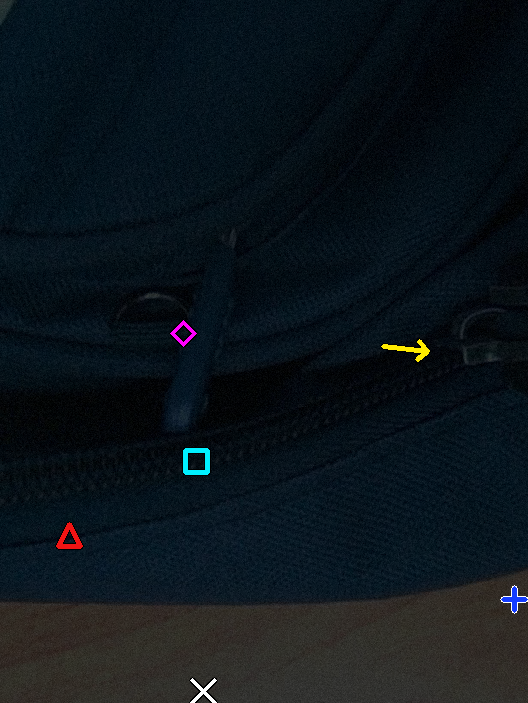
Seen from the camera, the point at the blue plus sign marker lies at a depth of 138 millimetres.
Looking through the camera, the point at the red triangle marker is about 90 millimetres away.
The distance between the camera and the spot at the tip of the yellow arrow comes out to 101 millimetres.
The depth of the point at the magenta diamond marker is 105 millimetres.
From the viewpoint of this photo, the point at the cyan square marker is 93 millimetres away.
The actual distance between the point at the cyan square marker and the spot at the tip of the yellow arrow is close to 38 millimetres.
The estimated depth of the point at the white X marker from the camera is 135 millimetres.
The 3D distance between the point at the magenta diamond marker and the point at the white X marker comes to 76 millimetres.
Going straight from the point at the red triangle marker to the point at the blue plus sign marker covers 96 millimetres.
